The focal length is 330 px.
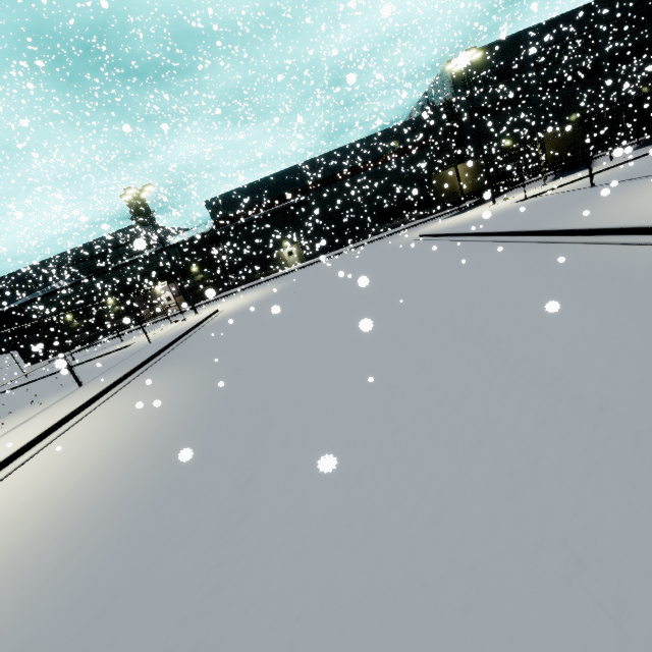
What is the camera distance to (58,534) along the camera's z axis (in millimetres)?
4418

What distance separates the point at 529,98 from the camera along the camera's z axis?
37.2 metres

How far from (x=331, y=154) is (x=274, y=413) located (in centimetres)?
3936

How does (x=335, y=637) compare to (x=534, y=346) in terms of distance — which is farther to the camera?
(x=534, y=346)

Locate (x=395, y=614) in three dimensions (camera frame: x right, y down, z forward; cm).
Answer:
(46, 191, 216)

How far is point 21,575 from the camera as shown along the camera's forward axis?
12.8 feet

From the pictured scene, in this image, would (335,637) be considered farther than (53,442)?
No

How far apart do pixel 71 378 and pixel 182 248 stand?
26391mm

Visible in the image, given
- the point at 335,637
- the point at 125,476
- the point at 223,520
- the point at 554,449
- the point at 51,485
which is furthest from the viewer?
the point at 51,485

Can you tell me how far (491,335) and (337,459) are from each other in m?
3.32

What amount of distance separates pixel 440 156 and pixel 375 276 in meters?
31.0

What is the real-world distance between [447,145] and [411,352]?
135ft

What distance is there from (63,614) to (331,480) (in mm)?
2814

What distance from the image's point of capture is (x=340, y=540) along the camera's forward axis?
2.82 m

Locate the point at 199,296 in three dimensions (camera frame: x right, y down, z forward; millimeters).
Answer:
(-16438, -3763, 42250)

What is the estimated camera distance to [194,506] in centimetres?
393

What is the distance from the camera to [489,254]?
10852 mm

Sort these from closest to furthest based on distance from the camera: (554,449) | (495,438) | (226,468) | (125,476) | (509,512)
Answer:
(509,512)
(554,449)
(495,438)
(226,468)
(125,476)

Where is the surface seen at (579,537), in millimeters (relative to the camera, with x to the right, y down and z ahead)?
(1703, 1422, 2193)

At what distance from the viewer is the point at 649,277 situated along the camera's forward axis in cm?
531

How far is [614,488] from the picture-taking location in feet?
7.86

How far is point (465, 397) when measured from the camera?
13.2 feet

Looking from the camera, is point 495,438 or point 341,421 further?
point 341,421
